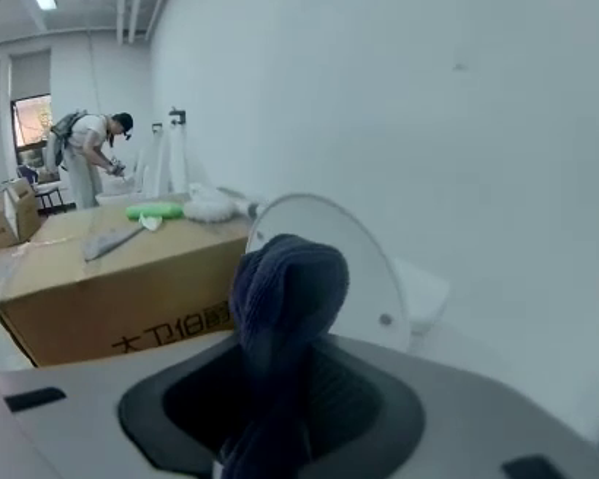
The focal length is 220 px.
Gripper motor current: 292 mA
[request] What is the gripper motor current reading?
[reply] The gripper motor current is 292 mA.
[request] From where the camera sits, does the spot at column 174, row 250 lie nearer than the spot at column 450, row 130? Yes or no?
[reply] No
[request] Estimate the distance between the camera and the spot at column 390, row 104. Use m.
[reply] 0.381 meters
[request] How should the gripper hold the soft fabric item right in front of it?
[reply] Pinch firmly through the folds.
[request] how far is it the spot at column 452, row 307 to the point located at column 351, row 241
Use m.
[reply] 0.313 meters
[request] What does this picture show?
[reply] A gripper camera view of a white-walled room, with a bunched dark cloth in front, a large box with cleaning tools on it, and a person bending over in the background.
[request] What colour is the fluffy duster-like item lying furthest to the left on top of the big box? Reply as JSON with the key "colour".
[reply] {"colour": "green"}
[request] How far away from the viewer does the point located at column 351, row 241 sit? Use m.
[reply] 0.243 meters
